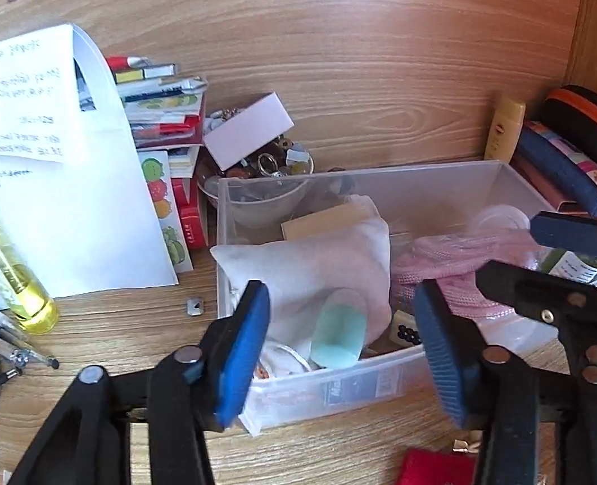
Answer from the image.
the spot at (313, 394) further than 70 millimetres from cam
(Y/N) Y
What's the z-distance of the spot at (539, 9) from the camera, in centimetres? 28.7 centimetres
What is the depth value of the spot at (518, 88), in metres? 0.367 metres
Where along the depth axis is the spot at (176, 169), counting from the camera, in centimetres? 23.8 centimetres
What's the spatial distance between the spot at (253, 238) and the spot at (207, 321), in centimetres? 8.2 centimetres
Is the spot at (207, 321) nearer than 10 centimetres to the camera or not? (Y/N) N
